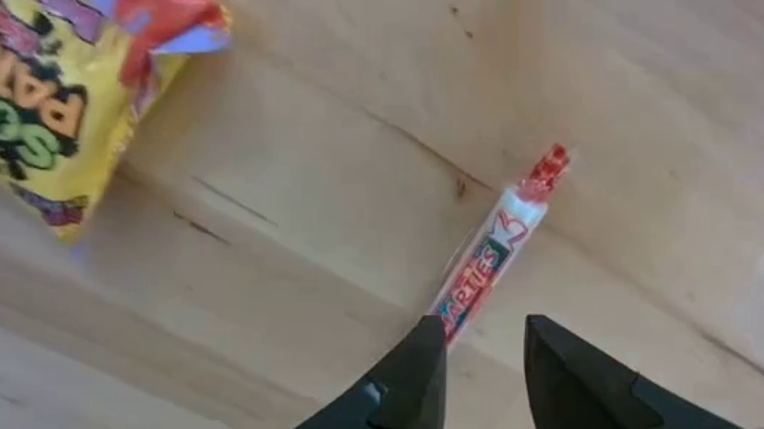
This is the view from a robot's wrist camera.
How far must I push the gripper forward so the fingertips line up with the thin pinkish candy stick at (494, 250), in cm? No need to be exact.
3 centimeters.

